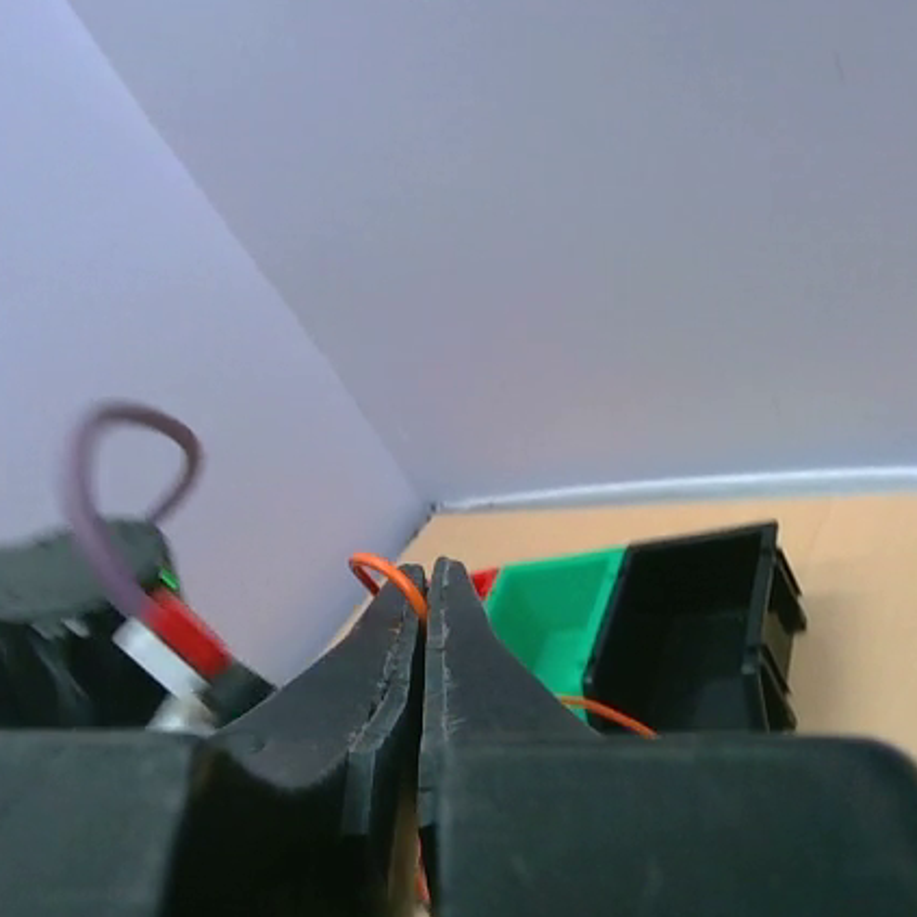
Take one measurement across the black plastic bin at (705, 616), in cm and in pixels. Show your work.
Real size ≈ 14.3 cm
Edges: (601, 627), (803, 627)
Size in the image = 803 - 601 = 202 px
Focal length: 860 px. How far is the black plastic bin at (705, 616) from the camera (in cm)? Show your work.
Depth = focal length * real size / size in the image = 860 * 14.3 / 202 = 60.9 cm
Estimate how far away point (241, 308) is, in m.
0.951
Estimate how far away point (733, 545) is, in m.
0.617
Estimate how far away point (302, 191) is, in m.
0.865
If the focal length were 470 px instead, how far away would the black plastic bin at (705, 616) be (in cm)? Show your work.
Depth = focal length * real size / size in the image = 470 * 14.3 / 202 = 33.3 cm
